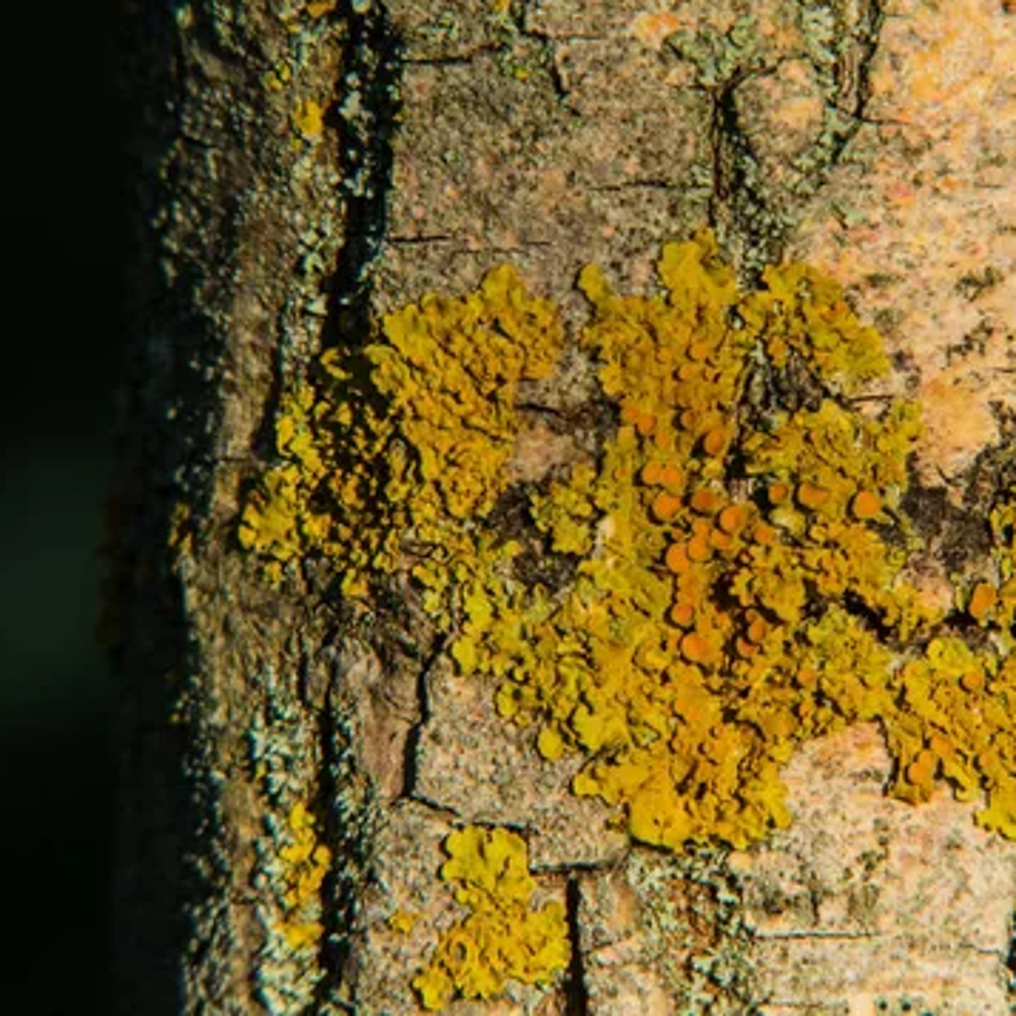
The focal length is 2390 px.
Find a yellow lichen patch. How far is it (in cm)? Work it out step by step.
Pixel: (727, 567)
Opposite edges: (710, 237), (721, 840)
Apparent span = sqrt((721 - 710)^2 + (840 - 237)^2) = 603 px
True span: about 5.2 cm
Depth = focal length * true span / apparent span = 2390 * 5.2 / 603 = 20.6 cm
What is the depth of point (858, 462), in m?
0.21
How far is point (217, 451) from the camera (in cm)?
21.9
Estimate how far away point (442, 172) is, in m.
0.21
